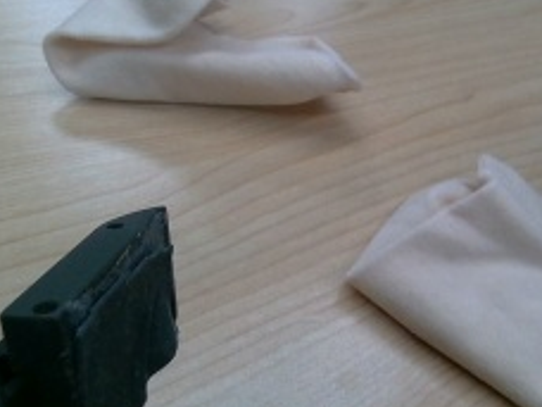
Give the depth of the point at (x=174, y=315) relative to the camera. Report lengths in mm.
101 mm

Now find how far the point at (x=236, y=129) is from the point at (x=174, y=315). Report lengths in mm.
114 mm

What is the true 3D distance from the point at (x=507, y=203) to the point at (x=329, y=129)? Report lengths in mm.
81 mm

